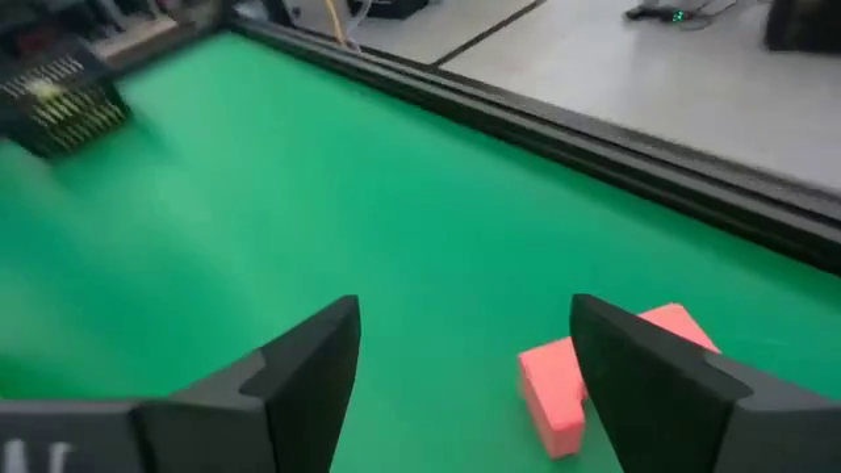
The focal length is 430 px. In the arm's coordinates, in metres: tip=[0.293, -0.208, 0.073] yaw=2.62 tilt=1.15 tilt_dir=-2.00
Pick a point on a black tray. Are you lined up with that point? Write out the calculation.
Black tray: pixel (59, 97)
Where the gripper would land if lowered straight down: (491, 422)
Gap right in the picture ~ -0.338 m
Gap up in the picture ~ 0.283 m
Picture right, in the arm's axes = (cos(yaw), sin(yaw)) = (cos(2.62), sin(2.62)) = (-0.867, 0.498)
Picture up, in the arm's axes = (-sin(yaw), cos(yaw)) = (-0.498, -0.867)
Move = gap right * picture right + gap up * picture up = -0.338 * (-0.867, 0.498) + 0.283 * (-0.498, -0.867) = (0.152, -0.414) m
Target = tip + move = (0.293, -0.208) + (0.152, -0.414) = (0.445, -0.622) m
Distance to move = sqrt(0.152**2 + (-0.414)**2) = 0.441 m
Lined up (within 0.02 m)? 0.441 >= 0.02, so no
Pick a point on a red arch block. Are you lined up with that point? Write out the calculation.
Red arch block: pixel (555, 377)
Where the gripper would land if lowered straight down: (491, 422)
Gap right in the picture ~ 0.024 m
Gap up in the picture ~ 0.005 m
Picture right, in the arm's axes = (cos(yaw), sin(yaw)) = (cos(2.62), sin(2.62)) = (-0.867, 0.498)
Picture up, in the arm's axes = (-sin(yaw), cos(yaw)) = (-0.498, -0.867)
Move = gap right * picture right + gap up * picture up = 0.024 * (-0.867, 0.498) + 0.005 * (-0.498, -0.867) = (-0.023, 0.008) m
Target = tip + move = (0.293, -0.208) + (-0.023, 0.008) = (0.270, -0.200) m
Distance to move = sqrt((-0.023)**2 + 0.008**2) = 0.024 m
Lined up (within 0.02 m)? 0.024 >= 0.02, so no
